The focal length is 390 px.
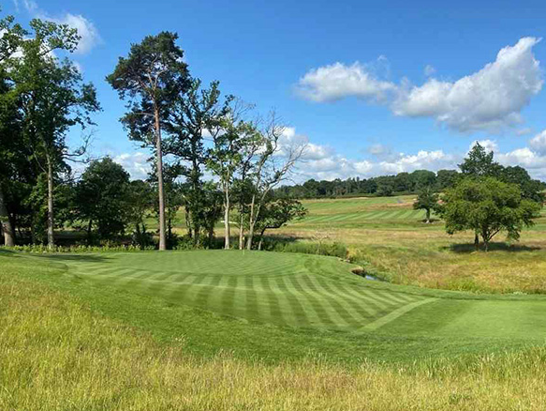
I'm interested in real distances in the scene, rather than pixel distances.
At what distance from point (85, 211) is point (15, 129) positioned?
9.52 meters

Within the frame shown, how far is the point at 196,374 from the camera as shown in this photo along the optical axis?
5859mm

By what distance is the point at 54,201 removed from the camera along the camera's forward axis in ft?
120

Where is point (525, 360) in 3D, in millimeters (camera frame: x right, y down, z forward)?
(4850, 2974, 7178)

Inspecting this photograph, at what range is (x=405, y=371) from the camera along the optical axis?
6.97 metres

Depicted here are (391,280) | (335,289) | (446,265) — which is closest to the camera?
(335,289)

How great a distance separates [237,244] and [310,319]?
3708cm

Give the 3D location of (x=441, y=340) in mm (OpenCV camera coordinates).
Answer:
(4318, 3443, 9715)

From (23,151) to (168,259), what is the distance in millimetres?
20276

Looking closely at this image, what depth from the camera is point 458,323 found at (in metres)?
12.0

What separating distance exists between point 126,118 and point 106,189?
773 centimetres

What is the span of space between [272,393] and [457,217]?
4551cm

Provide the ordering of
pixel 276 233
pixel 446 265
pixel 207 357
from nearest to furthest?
1. pixel 207 357
2. pixel 446 265
3. pixel 276 233

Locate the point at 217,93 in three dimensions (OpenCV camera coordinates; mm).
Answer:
(-5813, -11874, 42252)

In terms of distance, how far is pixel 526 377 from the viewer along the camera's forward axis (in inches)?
248

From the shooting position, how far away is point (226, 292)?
15100mm

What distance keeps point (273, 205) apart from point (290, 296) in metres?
31.9

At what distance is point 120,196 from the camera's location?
42.9 m

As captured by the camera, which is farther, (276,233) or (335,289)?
(276,233)

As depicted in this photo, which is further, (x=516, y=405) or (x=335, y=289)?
(x=335, y=289)

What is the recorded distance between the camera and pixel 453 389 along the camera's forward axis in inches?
215

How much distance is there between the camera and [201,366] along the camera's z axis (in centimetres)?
652

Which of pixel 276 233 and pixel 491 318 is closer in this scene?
pixel 491 318
